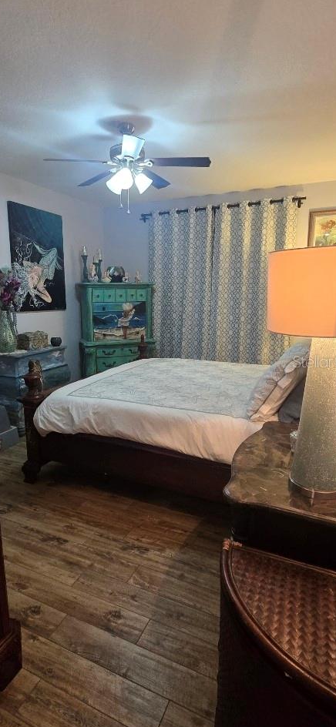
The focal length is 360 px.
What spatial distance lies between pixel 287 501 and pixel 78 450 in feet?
5.54

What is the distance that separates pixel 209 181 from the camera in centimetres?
379

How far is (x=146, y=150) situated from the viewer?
295cm

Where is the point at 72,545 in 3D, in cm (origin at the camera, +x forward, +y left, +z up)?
(195, 53, -100)

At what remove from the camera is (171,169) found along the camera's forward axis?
3414 mm

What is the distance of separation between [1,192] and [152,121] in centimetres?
188

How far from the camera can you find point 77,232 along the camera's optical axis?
454 centimetres

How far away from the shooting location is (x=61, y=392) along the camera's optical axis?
8.30ft

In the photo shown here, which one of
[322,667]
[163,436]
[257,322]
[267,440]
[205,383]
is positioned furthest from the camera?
[257,322]

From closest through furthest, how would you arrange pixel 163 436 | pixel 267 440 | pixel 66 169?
pixel 267 440 < pixel 163 436 < pixel 66 169

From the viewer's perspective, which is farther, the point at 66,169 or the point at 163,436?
the point at 66,169

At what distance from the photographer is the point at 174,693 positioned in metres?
1.26

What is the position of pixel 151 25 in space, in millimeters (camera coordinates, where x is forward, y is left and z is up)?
(1594, 76, 1513)

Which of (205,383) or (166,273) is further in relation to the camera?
(166,273)

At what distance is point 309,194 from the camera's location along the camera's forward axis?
3953mm

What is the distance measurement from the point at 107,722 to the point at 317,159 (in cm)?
391

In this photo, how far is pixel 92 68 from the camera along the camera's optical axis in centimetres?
187

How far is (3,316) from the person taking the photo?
135 inches

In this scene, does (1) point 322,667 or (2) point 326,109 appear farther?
(2) point 326,109

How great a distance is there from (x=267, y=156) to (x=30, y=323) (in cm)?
287

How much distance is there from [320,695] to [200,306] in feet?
13.5

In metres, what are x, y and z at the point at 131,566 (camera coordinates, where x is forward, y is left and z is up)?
(1.81, 0.19, -1.03)

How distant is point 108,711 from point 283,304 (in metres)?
1.44
